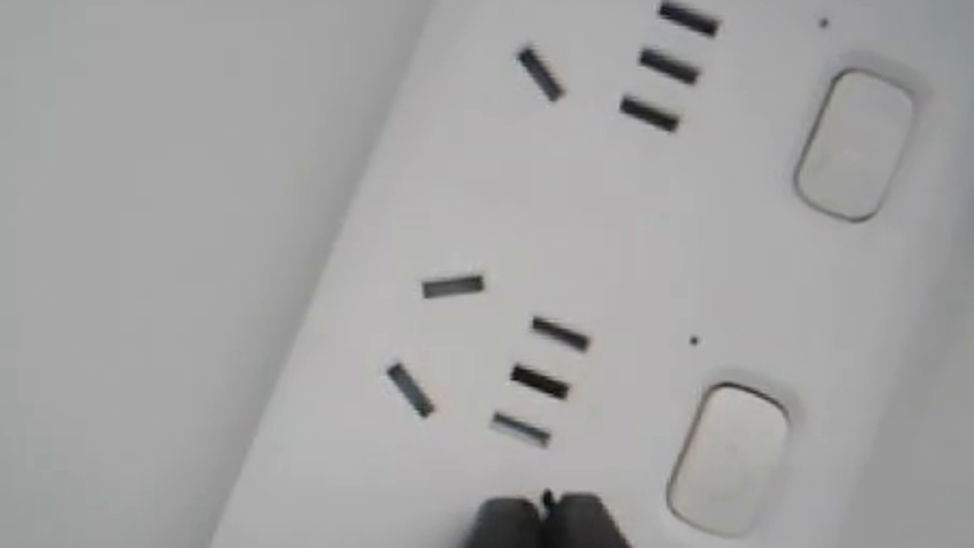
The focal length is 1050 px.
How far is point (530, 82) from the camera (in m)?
0.136
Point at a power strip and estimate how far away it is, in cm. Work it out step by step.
Pixel: (659, 207)
Edge pixels: (368, 173), (893, 378)
Span in pixels = √((893 − 368)² + (378 − 173)²) = 564 px
Physical span ≈ 7.2 cm
Depth = focal length × physical span / span in pixels = 1050 × 7.2 / 564 = 13.4 cm
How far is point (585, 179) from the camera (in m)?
0.135
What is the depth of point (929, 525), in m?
0.155
